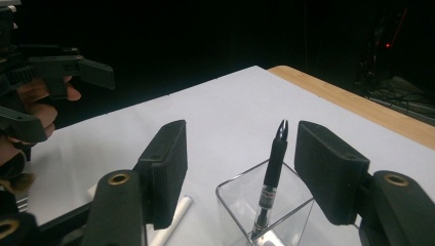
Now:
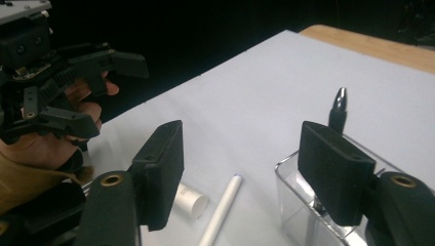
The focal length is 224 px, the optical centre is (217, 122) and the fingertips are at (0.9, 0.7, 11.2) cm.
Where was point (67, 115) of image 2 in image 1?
[12, 115]
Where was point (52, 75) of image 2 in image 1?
[6, 71]
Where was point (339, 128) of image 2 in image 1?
[279, 156]
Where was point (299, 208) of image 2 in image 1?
[235, 233]
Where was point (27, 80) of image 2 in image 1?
out of view
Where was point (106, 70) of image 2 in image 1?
[70, 74]
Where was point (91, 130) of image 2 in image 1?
[39, 135]
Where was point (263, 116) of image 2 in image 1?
[222, 140]
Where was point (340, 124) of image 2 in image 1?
[280, 152]
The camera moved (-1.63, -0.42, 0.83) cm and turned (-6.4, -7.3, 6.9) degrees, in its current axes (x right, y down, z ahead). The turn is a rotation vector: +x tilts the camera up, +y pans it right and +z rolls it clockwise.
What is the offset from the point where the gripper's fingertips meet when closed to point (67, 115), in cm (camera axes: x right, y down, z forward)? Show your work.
In image 1: (12, 115)
Lens distortion: small
Corrected for the turn = (12, 115) rotated by (6.4, 7.3, -6.9) degrees = (58, 113)
Disparity in x = 58 - 67 = -9 px, too small to triangulate
Depth ≈ 17.8 cm
Right of the camera ≈ -12.1 cm
Down from the camera ≈ -0.6 cm
Offset = (right, down, depth) - fingertips = (-12.1, -0.6, 17.8) - (0.9, 0.7, 11.2) = (-13.0, -1.3, 6.6) cm
Would closing now pinch that exact spot? no
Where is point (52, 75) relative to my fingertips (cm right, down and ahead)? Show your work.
In image 1: (6, 71)
Lens distortion: small
Corrected for the turn = (6, 71) rotated by (6.4, 7.3, -6.9) degrees = (45, 73)
Disparity in x = 45 - 52 = -7 px, too small to triangulate
Depth ≈ 22.6 cm
Right of the camera ≈ -16.8 cm
Down from the camera ≈ -4.9 cm
Offset = (right, down, depth) - fingertips = (-16.8, -4.9, 22.6) - (0.9, 0.7, 11.2) = (-17.7, -5.6, 11.4) cm
Would closing now pinch that exact spot? no
